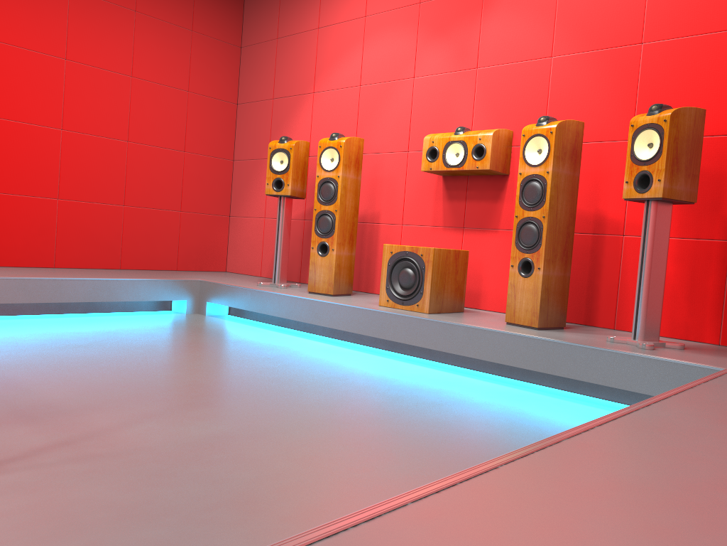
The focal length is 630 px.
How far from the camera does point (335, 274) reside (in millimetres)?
4023

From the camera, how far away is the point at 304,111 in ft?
16.5

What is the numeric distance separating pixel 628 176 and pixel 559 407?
1072 millimetres

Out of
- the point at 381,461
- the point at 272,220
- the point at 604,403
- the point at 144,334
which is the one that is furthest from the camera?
the point at 272,220

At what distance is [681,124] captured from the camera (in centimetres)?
266

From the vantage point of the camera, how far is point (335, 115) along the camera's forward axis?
4786mm

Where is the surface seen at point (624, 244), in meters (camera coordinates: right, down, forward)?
(1.37, -0.15, 3.32)

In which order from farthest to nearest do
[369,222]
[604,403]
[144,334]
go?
[369,222], [144,334], [604,403]

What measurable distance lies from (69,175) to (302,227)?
5.75 feet

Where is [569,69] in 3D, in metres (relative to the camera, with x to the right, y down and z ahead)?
(1.16, -1.14, 3.54)

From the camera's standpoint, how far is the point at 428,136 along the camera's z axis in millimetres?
3927

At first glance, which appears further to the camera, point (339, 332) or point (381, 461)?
point (339, 332)

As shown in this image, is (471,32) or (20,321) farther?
(471,32)

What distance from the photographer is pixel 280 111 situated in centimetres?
523

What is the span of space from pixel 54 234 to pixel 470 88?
3.10m

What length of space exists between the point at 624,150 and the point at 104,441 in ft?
9.36

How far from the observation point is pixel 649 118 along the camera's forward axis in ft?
8.92

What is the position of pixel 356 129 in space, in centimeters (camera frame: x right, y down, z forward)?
(-5, -105, 464)

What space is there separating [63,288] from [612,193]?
10.7ft

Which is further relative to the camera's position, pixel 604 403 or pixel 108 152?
pixel 108 152

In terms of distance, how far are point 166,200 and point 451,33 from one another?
8.66 ft

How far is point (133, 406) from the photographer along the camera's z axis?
6.95 ft

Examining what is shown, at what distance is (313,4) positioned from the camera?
4.97 m
